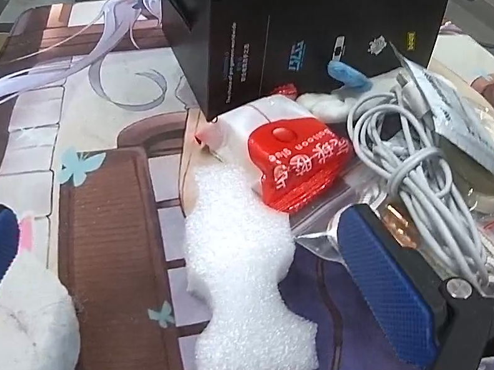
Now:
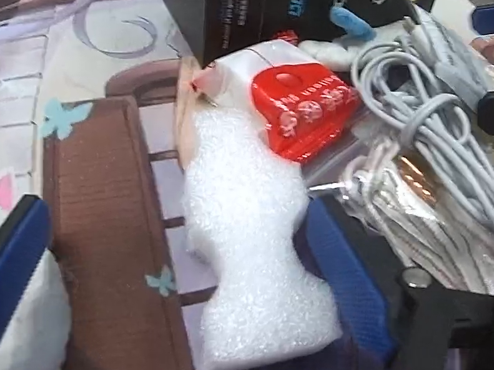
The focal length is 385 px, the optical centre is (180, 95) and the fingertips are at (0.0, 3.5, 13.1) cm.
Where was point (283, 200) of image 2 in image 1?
[270, 247]
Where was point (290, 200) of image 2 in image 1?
[277, 247]
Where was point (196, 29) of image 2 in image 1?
[201, 85]
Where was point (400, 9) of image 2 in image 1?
[395, 61]
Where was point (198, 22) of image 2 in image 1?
[203, 79]
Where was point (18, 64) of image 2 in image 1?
[37, 113]
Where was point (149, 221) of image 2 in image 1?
[153, 262]
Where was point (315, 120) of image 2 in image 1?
[305, 173]
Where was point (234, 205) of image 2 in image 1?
[226, 252]
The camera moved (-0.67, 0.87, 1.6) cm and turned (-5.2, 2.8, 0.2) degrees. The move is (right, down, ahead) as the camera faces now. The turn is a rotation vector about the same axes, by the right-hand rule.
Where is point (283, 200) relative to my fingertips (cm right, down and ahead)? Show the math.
In image 1: (270, 247)
Lens distortion: too large to triangulate
Depth by eye ≈ 11.4 cm
Right of the camera ≈ 3.2 cm
Down from the camera ≈ 3.3 cm
From the fingertips = (right, down, depth) − fingertips = (3.2, 3.3, 11.4) − (0.0, 3.5, 13.1) = (3.2, -0.2, -1.7) cm
Between the fingers? maybe
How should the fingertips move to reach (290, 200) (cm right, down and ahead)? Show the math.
In image 1: (277, 247)
Lens distortion: large, but it mostly cancels out here
Without the rotation = (277, 247) rotated by (5.2, -2.8, -0.2) degrees = (255, 206)
Disparity in x = 255 − 290 = -35 px
Pixels from centre = 255 − 180 = 75 px
Depth = (focal length × move right − pixels from centre × move ahead) ÷ disparity = (385 × (-0.67) − 75 × 1.6) ÷ (-35) = (-257.95 − 120) ÷ (-35) = -377.95 ÷ (-35) = 10.8 cm
Right of the camera ≈ 3.3 cm
Down from the camera ≈ 3.1 cm
From the fingertips = (right, down, depth) − fingertips = (3.3, 3.1, 10.8) − (0.0, 3.5, 13.1) = (3.3, -0.4, -2.3) cm
Between the fingers? maybe
